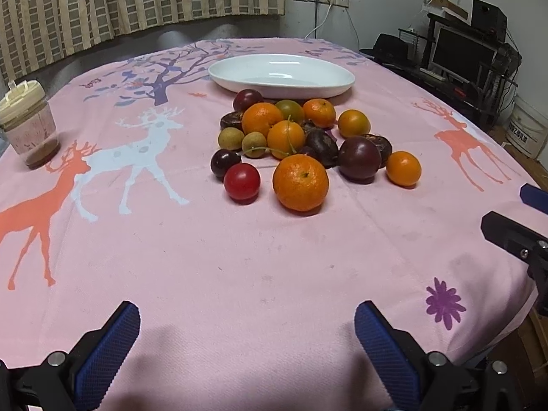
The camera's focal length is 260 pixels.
[request] Edge to edge, how wide is the red cherry tomato seen at column 241, row 179, in centimeters?
[reply] 2.9
[request] What distance separates the pink deer-print cloth seen at column 246, row 362 from the camera, in centimeters?
[reply] 12.6
[request] How far back from the lens is the red cherry tomato seen at column 241, row 179, in centimeters?
[reply] 20.0
